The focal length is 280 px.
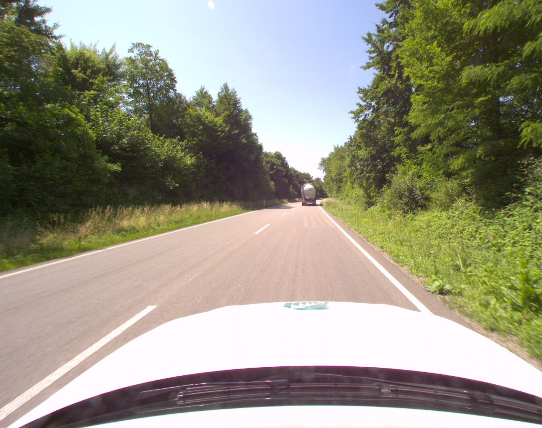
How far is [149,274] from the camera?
242 inches

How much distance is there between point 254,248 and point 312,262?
8.54 feet

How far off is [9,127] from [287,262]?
11786 mm

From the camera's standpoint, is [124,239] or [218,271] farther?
[124,239]

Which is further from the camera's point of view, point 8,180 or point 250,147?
point 250,147

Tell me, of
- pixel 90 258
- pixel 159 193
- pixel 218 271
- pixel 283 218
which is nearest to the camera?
pixel 218 271

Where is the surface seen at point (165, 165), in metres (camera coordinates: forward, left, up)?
(24.36, 8.61, 4.03)

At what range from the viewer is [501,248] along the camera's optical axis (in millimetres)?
6624

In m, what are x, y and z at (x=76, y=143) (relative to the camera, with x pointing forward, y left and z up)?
(14.93, 9.51, 3.50)

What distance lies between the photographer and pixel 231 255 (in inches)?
304

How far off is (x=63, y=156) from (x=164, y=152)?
12.0 m

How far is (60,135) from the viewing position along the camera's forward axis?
543 inches

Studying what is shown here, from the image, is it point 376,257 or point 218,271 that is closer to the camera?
point 218,271

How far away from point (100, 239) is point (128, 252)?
2875 millimetres

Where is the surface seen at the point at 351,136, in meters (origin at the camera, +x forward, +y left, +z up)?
(32.28, -9.84, 9.22)

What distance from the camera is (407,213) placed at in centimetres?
1625

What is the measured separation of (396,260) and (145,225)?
11325 millimetres

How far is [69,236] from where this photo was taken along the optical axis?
10.4 m

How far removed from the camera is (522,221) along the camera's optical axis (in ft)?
21.7

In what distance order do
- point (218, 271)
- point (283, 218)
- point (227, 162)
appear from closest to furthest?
point (218, 271) → point (283, 218) → point (227, 162)

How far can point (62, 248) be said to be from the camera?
929 cm

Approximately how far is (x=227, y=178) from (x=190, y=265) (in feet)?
107

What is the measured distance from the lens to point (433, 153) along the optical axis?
583 inches
